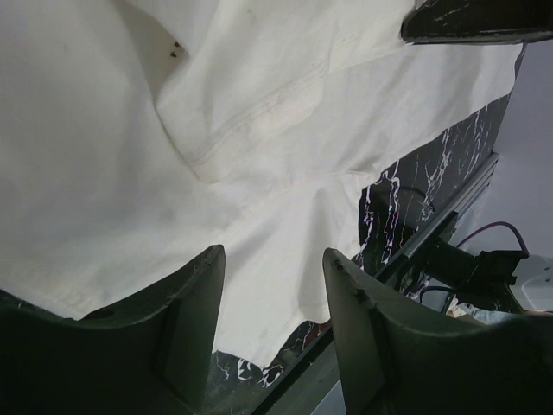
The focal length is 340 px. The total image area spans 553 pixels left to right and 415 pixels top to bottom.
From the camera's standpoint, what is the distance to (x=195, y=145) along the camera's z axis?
0.520ft

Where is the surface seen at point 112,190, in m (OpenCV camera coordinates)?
(-0.070, -0.008, 0.141)

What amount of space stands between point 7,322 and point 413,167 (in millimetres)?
401

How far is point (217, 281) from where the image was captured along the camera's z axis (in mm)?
134

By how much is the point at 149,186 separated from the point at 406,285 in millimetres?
477

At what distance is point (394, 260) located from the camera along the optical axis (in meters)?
0.473

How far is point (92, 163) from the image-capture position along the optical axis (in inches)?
5.20

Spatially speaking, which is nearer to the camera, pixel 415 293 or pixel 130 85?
pixel 130 85

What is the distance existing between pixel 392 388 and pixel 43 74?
136mm

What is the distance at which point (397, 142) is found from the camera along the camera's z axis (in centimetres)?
32.4

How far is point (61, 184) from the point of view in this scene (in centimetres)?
12.7

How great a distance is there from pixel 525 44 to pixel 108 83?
2.207ft

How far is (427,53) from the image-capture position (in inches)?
11.66

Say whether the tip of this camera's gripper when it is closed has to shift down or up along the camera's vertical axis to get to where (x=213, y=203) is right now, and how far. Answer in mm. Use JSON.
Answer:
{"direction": "up", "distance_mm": 23}

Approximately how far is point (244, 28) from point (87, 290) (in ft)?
0.457

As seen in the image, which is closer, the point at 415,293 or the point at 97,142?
the point at 97,142

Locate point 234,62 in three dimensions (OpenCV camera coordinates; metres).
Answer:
(-0.020, -0.070, 0.158)

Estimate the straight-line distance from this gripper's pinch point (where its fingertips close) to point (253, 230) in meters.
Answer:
0.072

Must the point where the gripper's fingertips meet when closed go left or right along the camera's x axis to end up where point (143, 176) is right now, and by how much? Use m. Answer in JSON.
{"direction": "left", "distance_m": 0.057}

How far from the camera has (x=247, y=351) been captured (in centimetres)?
28.1

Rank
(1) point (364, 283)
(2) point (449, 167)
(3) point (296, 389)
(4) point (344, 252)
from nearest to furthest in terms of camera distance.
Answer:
(1) point (364, 283), (4) point (344, 252), (3) point (296, 389), (2) point (449, 167)

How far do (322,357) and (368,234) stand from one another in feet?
0.560

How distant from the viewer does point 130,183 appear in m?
0.145

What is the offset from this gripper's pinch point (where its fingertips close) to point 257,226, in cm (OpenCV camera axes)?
(-1.2, -0.9, 7.2)

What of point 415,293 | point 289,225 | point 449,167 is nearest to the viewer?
point 289,225

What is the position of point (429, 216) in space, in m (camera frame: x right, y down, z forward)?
(0.234, 0.009, 0.515)
